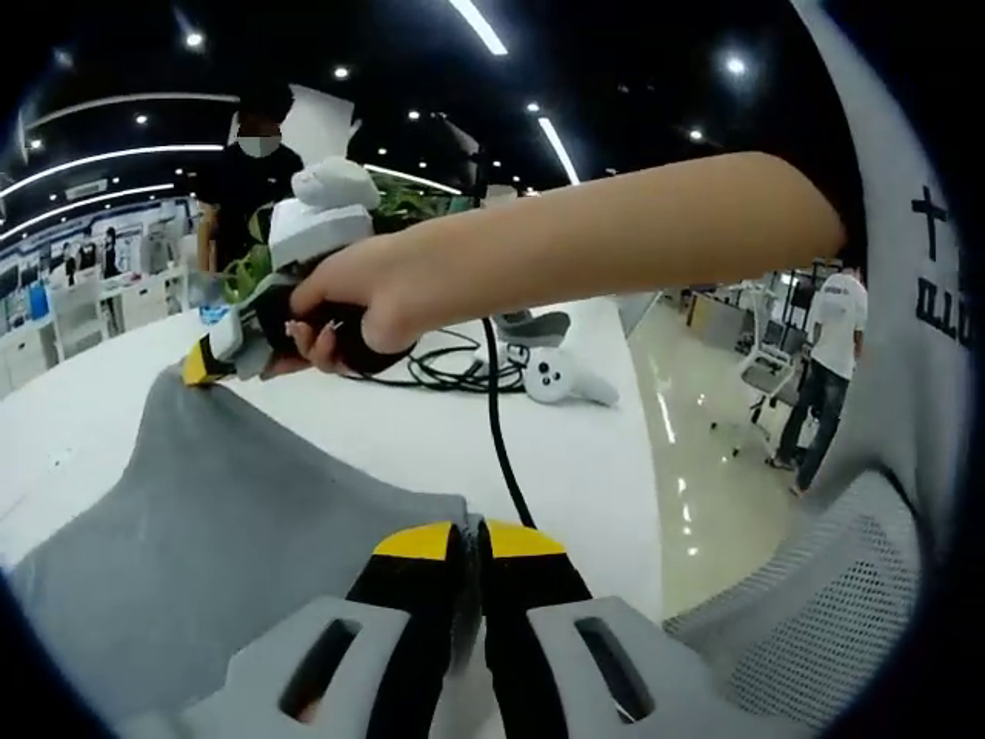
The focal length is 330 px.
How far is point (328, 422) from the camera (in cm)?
33.4
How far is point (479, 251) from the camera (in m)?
0.128
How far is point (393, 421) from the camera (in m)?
0.356
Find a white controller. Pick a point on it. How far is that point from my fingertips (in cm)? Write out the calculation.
Where the fingertips would meet: at (476, 500), depth ≈ 12.4 cm
White controller: at (556, 377), depth ≈ 43.5 cm
Ahead = object depth - fingertip depth = 43.5 - 12.4 = 31.1 cm
Right of the fingertips ≈ 10.2 cm
Down from the fingertips ≈ -4.5 cm
Total distance = √(ahead² + right² + down²) = √(31.1² + 10.2² + (-4.5)²) = 33.0 cm
